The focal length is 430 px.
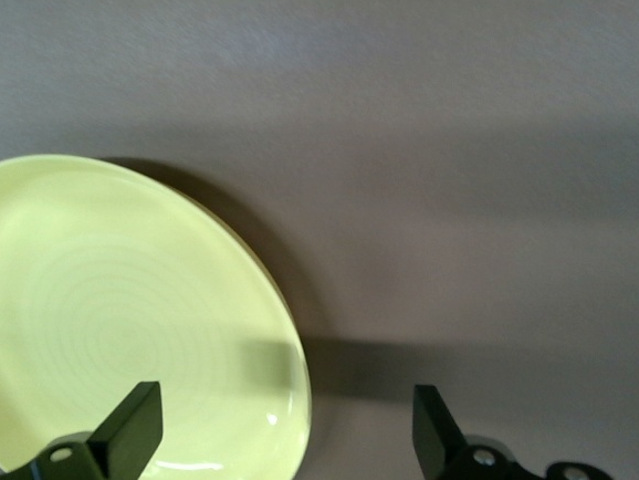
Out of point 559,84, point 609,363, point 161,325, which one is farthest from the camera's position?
point 161,325

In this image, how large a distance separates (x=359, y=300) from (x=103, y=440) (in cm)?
9.5

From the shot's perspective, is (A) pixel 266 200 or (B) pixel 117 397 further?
(B) pixel 117 397

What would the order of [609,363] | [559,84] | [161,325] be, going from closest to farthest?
[559,84], [609,363], [161,325]

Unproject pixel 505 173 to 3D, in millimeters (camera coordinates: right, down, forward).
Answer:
(62, -22, 141)

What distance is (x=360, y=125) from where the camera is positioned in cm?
14.5

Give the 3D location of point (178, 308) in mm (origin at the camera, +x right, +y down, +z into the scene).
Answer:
(-59, 29, 180)

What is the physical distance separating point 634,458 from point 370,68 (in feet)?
0.580

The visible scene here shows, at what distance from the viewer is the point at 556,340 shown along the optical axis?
15.5cm

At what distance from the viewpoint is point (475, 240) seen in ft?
0.491

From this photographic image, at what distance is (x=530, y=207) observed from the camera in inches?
5.62

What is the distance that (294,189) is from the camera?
0.157m

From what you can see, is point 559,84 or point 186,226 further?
point 186,226

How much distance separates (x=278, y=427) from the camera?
18.6 centimetres

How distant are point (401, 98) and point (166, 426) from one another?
0.179 metres

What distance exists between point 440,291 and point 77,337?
0.164 metres

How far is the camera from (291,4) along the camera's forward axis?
13.8 centimetres

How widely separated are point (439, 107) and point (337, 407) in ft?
0.417

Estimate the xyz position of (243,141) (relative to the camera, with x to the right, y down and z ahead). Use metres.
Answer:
(-0.027, -0.036, 0.155)

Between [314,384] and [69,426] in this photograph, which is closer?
[314,384]

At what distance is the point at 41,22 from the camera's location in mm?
155

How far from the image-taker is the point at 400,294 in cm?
16.1

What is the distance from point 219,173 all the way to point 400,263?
7.5 cm
